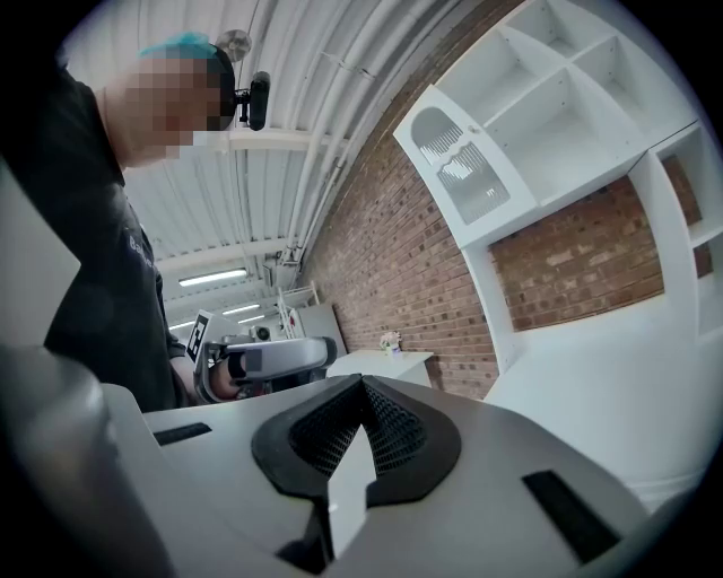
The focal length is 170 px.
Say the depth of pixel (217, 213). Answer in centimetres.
About 170 centimetres.

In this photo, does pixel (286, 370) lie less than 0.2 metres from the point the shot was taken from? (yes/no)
Yes.

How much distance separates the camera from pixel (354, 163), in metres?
About 1.44 metres.

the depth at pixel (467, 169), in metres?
About 0.46 metres.

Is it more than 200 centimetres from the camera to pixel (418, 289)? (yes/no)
No.

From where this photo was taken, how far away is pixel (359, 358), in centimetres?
About 167 centimetres.

